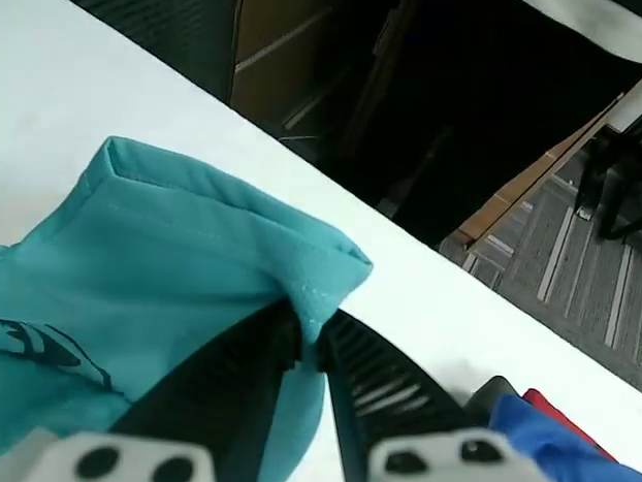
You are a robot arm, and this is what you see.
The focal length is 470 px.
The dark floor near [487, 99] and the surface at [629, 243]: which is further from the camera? The surface at [629, 243]
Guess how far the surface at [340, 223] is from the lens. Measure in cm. 46.6 centimeters
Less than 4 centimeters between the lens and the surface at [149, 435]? Nope
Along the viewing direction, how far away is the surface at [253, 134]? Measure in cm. 50.1 centimeters
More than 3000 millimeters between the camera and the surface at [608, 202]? Nope
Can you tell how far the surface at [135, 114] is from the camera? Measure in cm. 48.2 centimeters
